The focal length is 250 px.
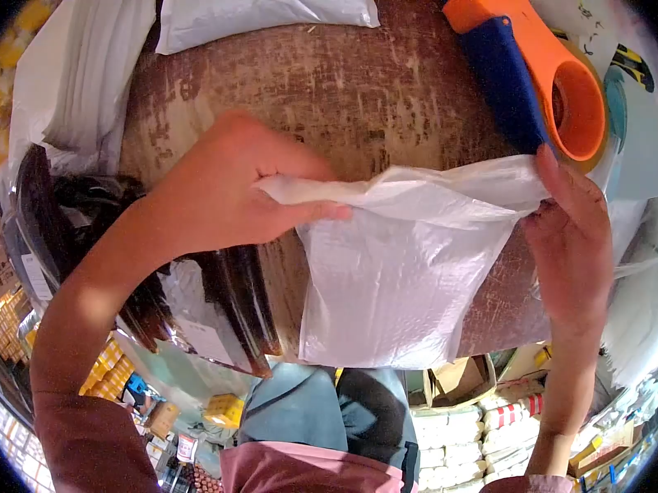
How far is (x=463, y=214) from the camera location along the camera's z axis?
16.5 centimetres

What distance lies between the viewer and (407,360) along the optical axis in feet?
0.729

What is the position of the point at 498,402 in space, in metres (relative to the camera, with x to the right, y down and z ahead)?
(1.129, 1.045, 1.157)

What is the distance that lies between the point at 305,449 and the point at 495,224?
16.86 inches

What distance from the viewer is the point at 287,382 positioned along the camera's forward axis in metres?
0.454

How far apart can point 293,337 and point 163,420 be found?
3.034 metres

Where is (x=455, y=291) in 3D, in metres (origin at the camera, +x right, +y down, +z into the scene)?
(0.095, 0.034, 0.170)

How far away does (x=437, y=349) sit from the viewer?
0.704ft

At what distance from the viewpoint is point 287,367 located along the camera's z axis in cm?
48.6

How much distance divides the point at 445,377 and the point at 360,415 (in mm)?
1016

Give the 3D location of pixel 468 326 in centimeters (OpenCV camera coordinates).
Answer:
(16.3, 9.3, 25.2)

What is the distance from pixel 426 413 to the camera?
1271mm

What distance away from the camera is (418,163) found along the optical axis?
7.21 inches

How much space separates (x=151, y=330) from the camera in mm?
235

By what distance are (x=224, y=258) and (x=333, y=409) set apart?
400 millimetres

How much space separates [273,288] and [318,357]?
0.095 meters

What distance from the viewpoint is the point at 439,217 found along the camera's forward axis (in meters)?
0.166
